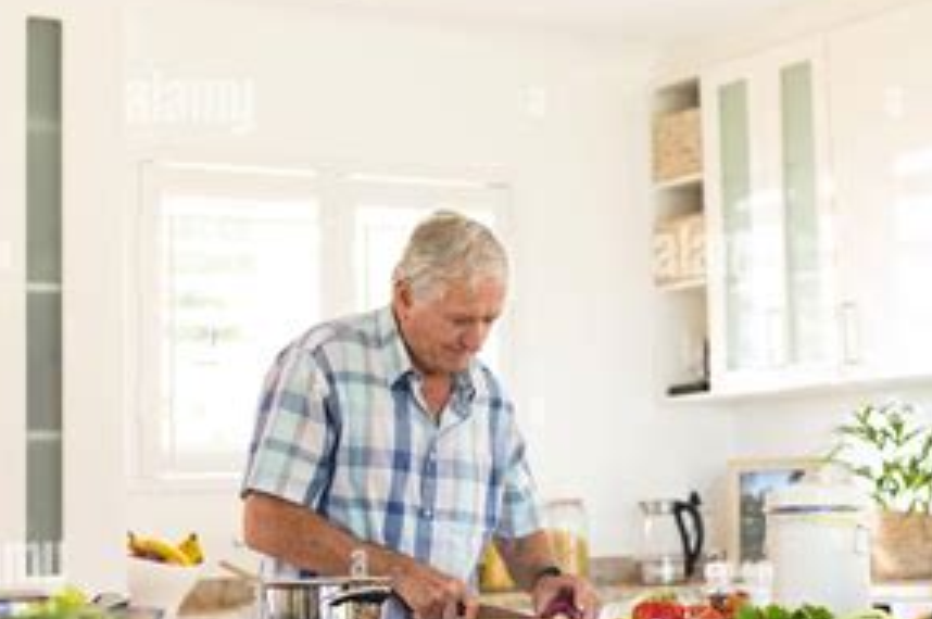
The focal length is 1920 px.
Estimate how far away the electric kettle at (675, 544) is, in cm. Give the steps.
Edge pixels: (671, 498), (671, 585)
Actual size ≈ 27.7 cm
Apparent size = 585 - 498 = 87 px
Distance from the camera = focal length * actual size / apparent size = 1920 * 27.7 / 87 = 611.3 cm
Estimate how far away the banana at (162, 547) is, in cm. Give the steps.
Edge pixels: (126, 548), (190, 557)
Actual size ≈ 16.8 cm
Apparent size = sqrt((190 - 126)^2 + (557 - 548)^2) = 65 px
Distance from the camera = focal length * actual size / apparent size = 1920 * 16.8 / 65 = 496.2 cm
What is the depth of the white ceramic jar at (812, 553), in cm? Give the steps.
Edge pixels: (828, 478), (828, 609)
Actual size ≈ 18.6 cm
Apparent size = 609 - 478 = 131 px
Distance from the camera = focal length * actual size / apparent size = 1920 * 18.6 / 131 = 272.6 cm
